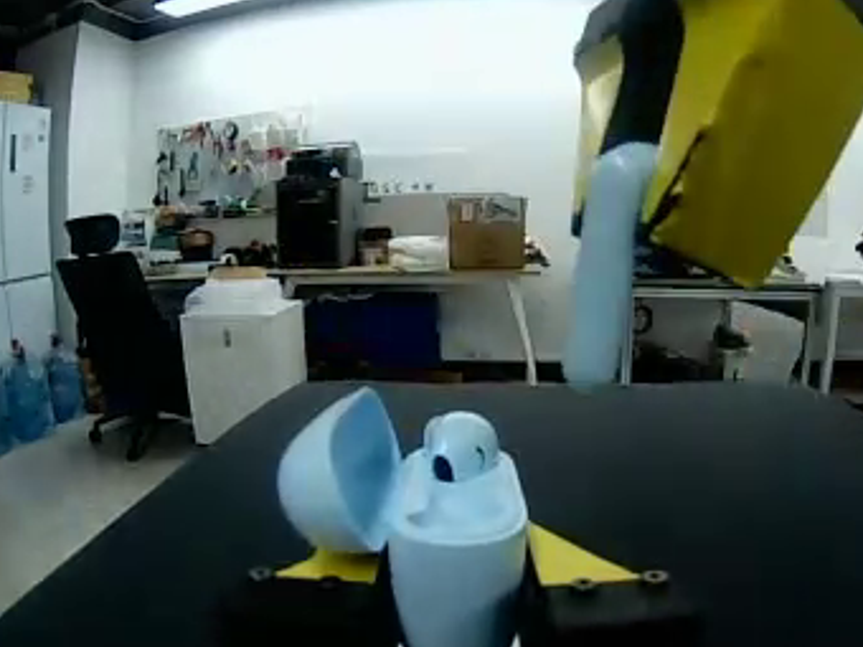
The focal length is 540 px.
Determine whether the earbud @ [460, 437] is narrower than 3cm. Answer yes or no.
Yes.

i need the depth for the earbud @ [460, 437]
10.4cm.

